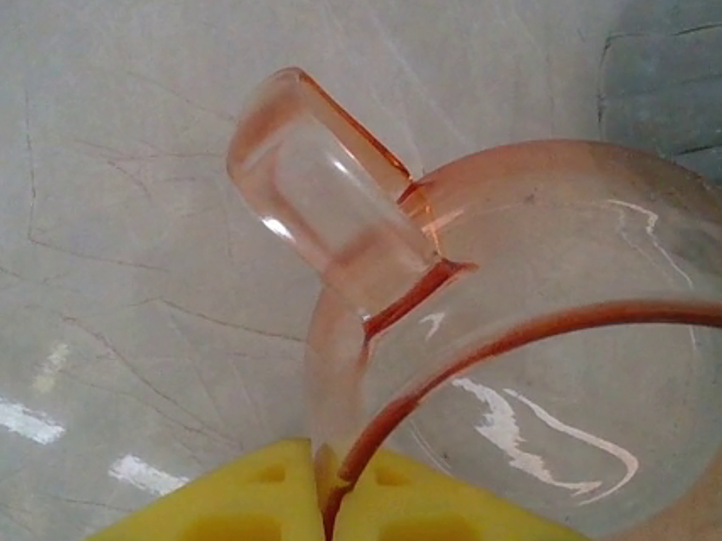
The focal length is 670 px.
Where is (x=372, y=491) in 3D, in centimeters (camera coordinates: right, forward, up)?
(0.1, 7.7, -2.5)

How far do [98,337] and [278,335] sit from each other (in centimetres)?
5.0

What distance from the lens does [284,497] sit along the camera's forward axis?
0.076 m

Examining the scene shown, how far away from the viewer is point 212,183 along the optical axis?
7.13 inches

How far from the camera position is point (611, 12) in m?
0.195

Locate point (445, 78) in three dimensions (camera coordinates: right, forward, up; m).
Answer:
(0.024, 0.189, 0.055)

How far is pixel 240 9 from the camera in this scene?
0.175m

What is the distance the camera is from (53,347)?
17.9 cm

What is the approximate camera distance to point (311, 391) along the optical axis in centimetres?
19.2

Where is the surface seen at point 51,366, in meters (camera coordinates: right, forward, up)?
(-0.085, 0.180, -0.026)

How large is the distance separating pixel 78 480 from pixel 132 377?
0.033 m

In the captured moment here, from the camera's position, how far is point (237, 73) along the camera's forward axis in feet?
0.583

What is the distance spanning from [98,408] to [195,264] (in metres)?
0.049

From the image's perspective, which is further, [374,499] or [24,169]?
[24,169]

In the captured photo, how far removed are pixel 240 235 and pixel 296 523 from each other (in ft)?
0.403

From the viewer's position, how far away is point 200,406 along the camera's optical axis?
19.0 cm

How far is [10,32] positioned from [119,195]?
5.1cm

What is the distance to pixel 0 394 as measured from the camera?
179mm

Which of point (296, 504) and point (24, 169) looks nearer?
point (296, 504)

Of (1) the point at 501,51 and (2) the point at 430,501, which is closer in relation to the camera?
(2) the point at 430,501

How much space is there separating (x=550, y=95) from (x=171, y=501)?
16.3 cm
